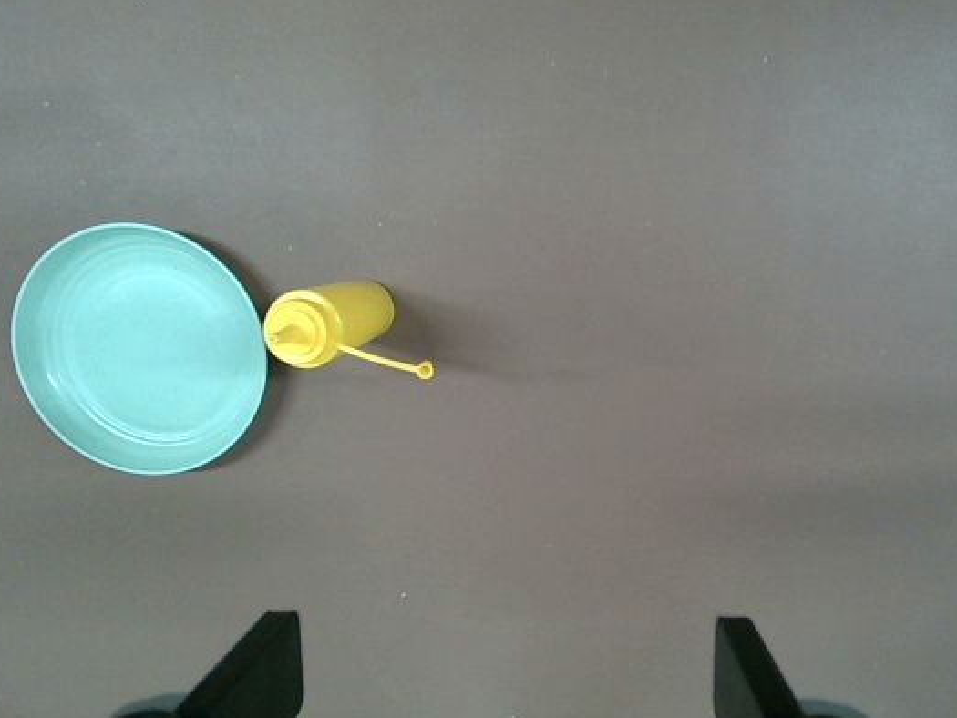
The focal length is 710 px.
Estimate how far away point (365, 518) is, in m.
0.595
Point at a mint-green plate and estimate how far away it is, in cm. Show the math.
Position in the image: (141, 363)
Opposite edges: (138, 225), (138, 472)
Size in pixels = 472 - 225 = 247 px
Physical size ≈ 19.7 cm
Depth = focal length × physical size / size in pixels = 710 × 19.7 / 247 = 56.6 cm
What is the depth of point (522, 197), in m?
0.543
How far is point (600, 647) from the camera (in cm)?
61.6
